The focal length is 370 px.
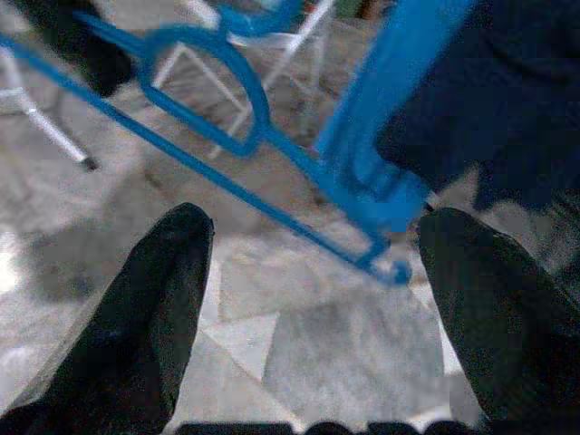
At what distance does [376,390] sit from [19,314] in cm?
74.9

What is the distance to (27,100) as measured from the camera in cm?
92.5

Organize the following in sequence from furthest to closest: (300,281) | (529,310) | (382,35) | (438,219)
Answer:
(300,281)
(382,35)
(438,219)
(529,310)

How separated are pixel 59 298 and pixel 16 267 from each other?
0.383 ft

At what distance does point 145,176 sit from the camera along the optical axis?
3.322 ft

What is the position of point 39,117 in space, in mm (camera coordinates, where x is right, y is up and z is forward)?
(-636, 244, 938)

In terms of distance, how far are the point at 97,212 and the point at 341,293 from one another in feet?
2.094

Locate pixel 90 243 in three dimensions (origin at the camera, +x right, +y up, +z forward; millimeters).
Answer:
(-455, -69, 842)

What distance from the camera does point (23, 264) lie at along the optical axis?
77.5 centimetres

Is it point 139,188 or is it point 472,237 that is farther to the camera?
point 139,188

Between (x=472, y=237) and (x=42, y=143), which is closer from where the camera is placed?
(x=472, y=237)

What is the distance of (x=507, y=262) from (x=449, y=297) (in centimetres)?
1.9

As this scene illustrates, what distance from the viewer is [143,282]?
0.213 feet

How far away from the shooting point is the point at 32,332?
698mm

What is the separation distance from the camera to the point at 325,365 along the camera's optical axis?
81.8 centimetres

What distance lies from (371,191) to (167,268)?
2.980 feet

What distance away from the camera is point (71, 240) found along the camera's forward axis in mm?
835

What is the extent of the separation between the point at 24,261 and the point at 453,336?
920 mm

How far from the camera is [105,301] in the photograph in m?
0.062

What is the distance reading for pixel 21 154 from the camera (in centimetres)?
94.2

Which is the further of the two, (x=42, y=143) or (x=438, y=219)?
(x=42, y=143)

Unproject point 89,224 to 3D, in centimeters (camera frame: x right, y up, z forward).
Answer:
(-47.3, -2.6, 87.1)

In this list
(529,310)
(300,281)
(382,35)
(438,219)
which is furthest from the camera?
(300,281)
